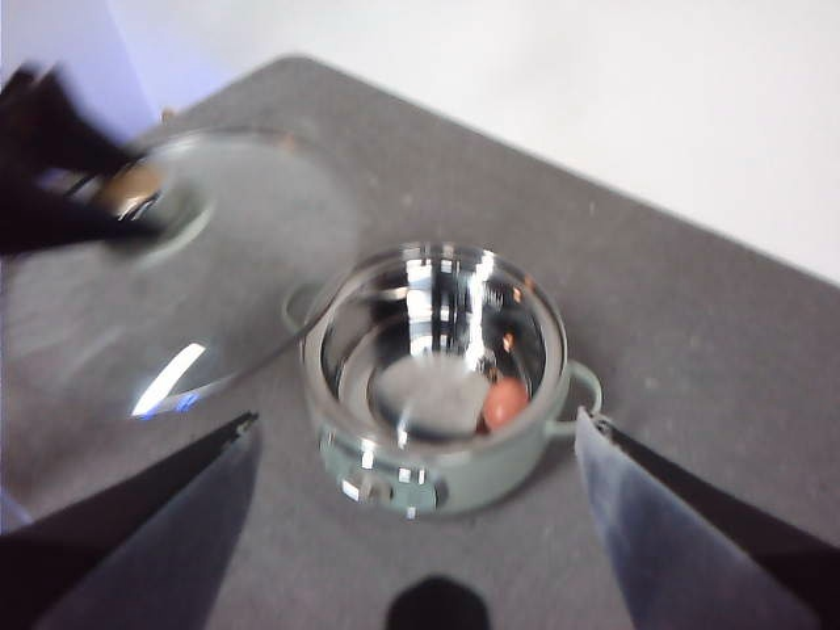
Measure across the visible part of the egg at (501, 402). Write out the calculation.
Actual span ≈ 5.2 cm
Opposite edges: (483, 421), (522, 382)
Span in pixels = √((522 − 483)² + (421 − 382)²) = 55 px
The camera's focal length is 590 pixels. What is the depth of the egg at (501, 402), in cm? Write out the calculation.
Depth = focal length × actual span ÷ span in pixels = 590 × 5.2 ÷ 55 = 55.8 cm
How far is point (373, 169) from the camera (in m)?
0.888
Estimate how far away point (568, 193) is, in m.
0.859
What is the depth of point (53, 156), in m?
0.339
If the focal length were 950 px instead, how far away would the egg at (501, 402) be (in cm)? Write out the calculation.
Depth = focal length × actual span ÷ span in pixels = 950 × 5.2 ÷ 55 = 89.8 cm
